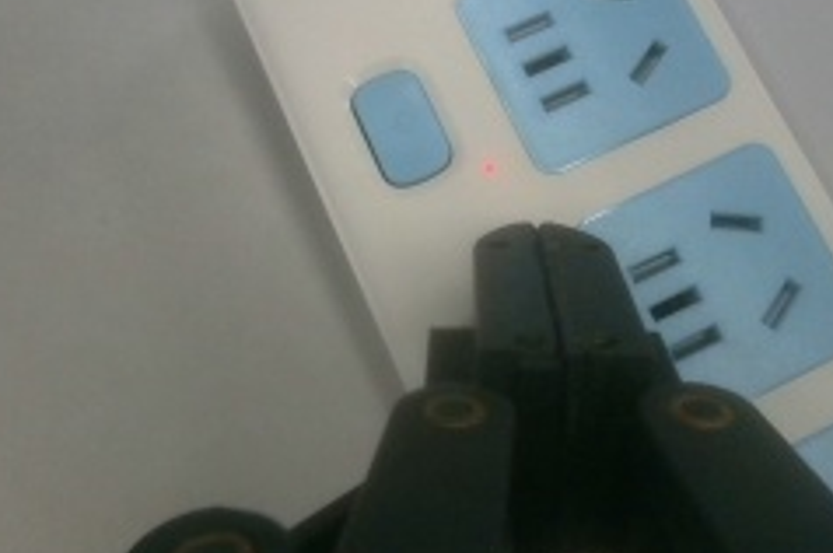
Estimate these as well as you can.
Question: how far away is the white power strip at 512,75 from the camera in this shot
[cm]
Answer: 11.9 centimeters

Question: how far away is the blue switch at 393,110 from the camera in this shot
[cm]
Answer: 11.8 centimeters

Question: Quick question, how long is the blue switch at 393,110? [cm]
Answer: 1.8 centimeters

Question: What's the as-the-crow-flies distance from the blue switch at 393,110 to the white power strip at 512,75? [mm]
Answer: 19 millimeters

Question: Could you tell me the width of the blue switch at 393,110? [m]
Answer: 0.011 meters

